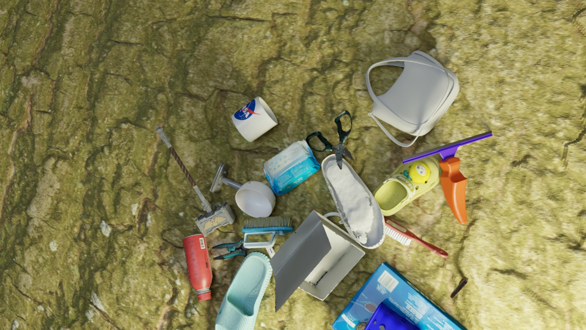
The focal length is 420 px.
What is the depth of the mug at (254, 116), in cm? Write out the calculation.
Edges: (237, 130), (270, 107)
True span across the line of sight ≈ 10.9 cm
Apparent span = √((270 - 237)² + (130 - 107)²) = 40 px
Depth = focal length × true span / apparent span = 420 × 10.9 / 40 = 114.5 cm
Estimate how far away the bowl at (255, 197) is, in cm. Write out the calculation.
Edges: (235, 199), (275, 199)
True span across the line of sight ≈ 10.7 cm
Apparent span = 275 - 235 = 40 px
Depth = focal length × true span / apparent span = 420 × 10.7 / 40 = 112.3 cm
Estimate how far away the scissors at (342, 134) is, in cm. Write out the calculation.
Edges: (309, 147), (352, 118)
True span across the line of sight ≈ 12.8 cm
Apparent span = √((352 - 309)² + (147 - 118)²) = 52 px
Depth = focal length × true span / apparent span = 420 × 12.8 / 52 = 103.4 cm
